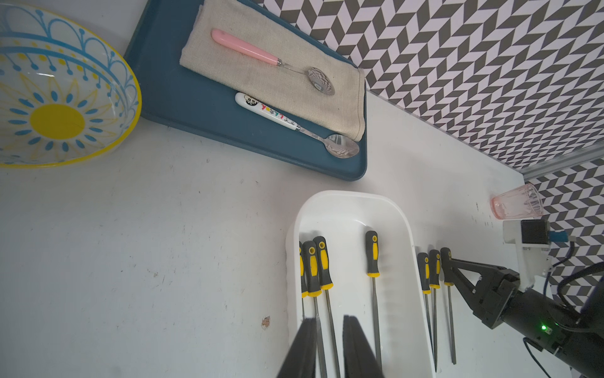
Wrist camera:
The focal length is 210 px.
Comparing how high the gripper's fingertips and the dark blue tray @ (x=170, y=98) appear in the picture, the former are lower.
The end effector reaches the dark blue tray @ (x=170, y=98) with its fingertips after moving 17 centimetres to the left, 8 centimetres up and 22 centimetres forward.
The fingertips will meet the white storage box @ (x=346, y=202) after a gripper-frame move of 4 centimetres to the right, 5 centimetres down and 20 centimetres forward.
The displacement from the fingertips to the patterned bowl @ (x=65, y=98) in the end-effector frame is 24 centimetres to the left, 8 centimetres up and 16 centimetres forward.
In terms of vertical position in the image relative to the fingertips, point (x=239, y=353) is further down.
